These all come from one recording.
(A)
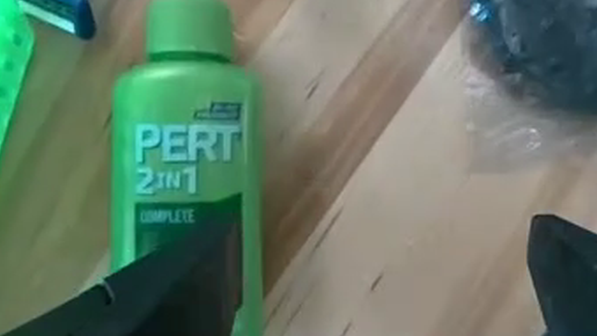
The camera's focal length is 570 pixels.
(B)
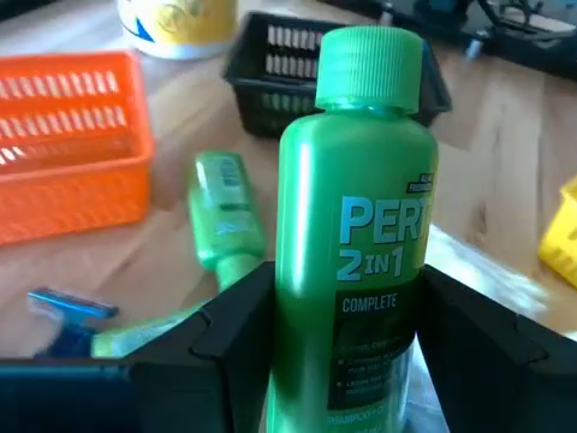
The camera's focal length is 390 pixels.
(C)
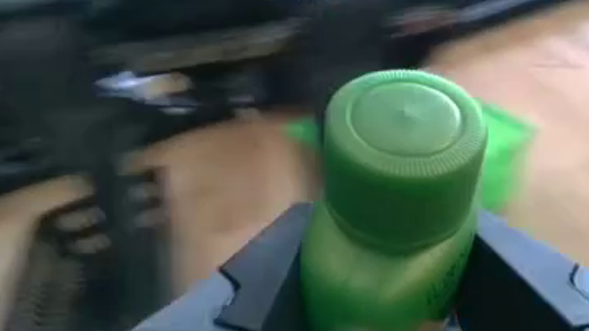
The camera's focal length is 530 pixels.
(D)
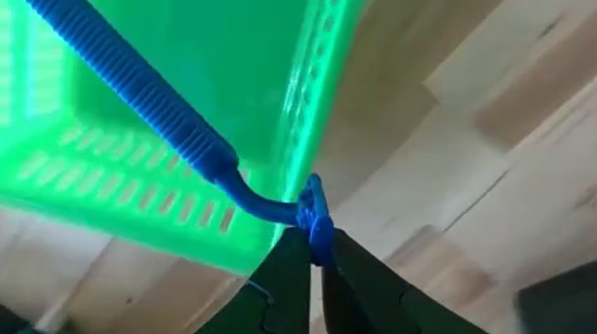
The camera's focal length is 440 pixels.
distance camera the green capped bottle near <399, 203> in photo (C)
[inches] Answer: 2.6 inches
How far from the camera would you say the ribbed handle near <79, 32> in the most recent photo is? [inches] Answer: 3.6 inches
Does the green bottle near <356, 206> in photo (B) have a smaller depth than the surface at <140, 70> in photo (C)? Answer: yep
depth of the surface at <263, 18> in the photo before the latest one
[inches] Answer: 7.0 inches
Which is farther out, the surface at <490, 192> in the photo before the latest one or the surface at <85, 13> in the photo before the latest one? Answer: the surface at <490, 192> in the photo before the latest one
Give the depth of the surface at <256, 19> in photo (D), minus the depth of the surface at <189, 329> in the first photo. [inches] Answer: 3.0 inches
